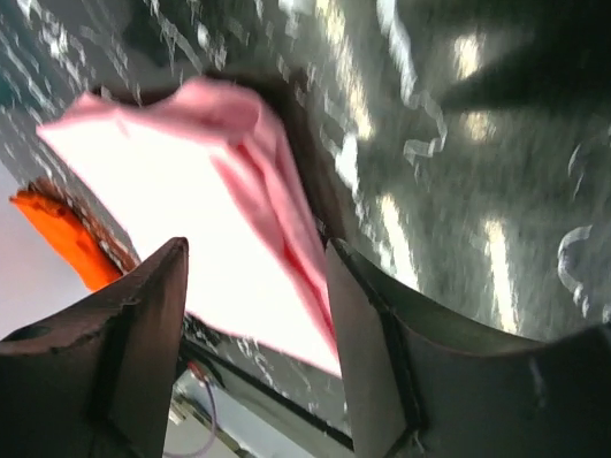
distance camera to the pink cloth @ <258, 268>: 26.2 cm.
